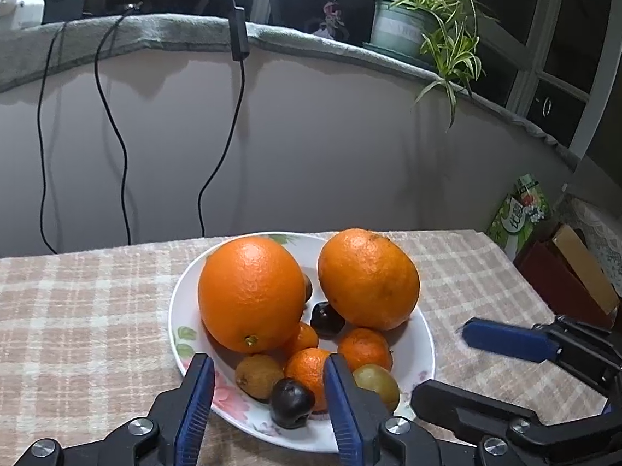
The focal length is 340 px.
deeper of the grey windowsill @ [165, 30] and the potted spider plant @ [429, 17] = the potted spider plant
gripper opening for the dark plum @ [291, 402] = 2 centimeters
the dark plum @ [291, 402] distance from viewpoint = 15 centimeters
